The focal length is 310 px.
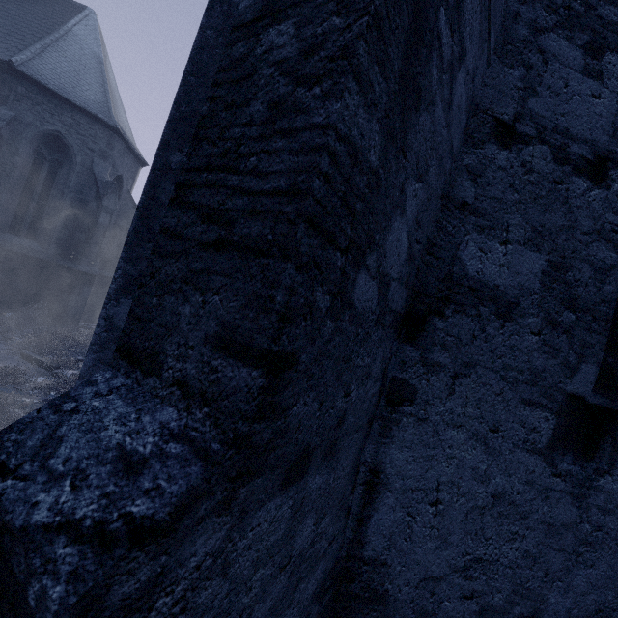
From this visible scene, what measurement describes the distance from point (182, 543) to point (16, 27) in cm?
1638

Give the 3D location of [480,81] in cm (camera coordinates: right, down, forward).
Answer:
(114, -151, 205)

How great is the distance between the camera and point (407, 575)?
1960 mm

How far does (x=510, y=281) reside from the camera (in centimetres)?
211

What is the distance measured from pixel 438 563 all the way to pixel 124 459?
7.25 ft

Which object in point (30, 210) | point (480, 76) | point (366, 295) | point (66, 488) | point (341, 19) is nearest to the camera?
point (66, 488)

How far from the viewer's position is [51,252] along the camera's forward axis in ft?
34.3

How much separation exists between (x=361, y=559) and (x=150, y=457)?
1.84 metres

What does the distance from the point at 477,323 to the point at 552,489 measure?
1267 mm

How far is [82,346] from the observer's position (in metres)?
8.98

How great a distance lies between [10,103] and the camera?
30.3 ft

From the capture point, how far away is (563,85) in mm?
2195

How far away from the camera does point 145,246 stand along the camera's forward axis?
13.1ft

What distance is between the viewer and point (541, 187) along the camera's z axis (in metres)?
2.15

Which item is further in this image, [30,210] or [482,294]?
[30,210]

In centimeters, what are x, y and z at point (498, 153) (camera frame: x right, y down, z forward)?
(130, -106, 211)

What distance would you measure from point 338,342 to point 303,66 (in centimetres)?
88

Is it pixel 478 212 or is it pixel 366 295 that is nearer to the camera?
pixel 366 295

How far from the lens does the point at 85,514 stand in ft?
2.05

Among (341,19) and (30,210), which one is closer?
(341,19)

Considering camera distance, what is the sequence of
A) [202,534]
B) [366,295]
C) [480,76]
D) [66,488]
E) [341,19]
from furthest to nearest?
[480,76] > [366,295] > [341,19] > [202,534] > [66,488]

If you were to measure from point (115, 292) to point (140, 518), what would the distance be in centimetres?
397

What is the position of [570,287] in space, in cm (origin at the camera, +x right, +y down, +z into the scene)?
(184, -15, 217)
